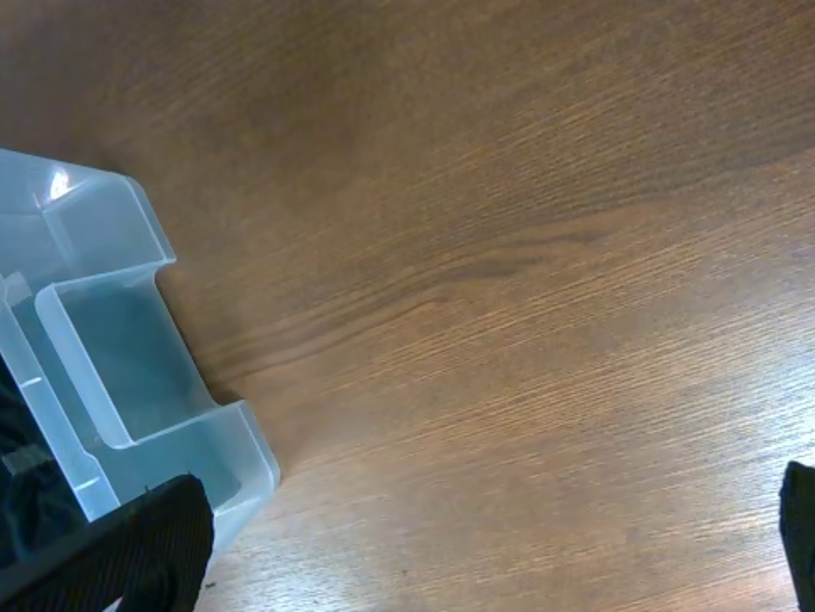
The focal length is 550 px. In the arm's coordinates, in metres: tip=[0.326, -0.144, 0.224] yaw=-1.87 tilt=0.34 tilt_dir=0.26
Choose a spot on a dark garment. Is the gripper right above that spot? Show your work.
Dark garment: at (11, 509)
Spot straight below the gripper: (549, 308)
Gap right in the image ≈ -0.324 m
Gap up in the image ≈ -0.126 m
Image right, in the arm's axes = (cos(yaw), sin(yaw)) = (cos(-1.87), sin(-1.87)) = (-0.295, -0.956)
Image up, in the arm's axes = (-sin(yaw), cos(yaw)) = (0.956, -0.295)
Move = gap right × image right + gap up × image up = -0.324 × (-0.295, -0.956) + (-0.126) × (0.956, -0.295) = (-0.025, 0.347) m
Target = tip + move = (0.326, -0.144) + (-0.025, 0.347) = (0.301, 0.203) m
Distance to move = √((-0.025)² + 0.347²) = 0.348 m
Lined up (within 0.02 m)? 0.348 ≥ 0.02, so no
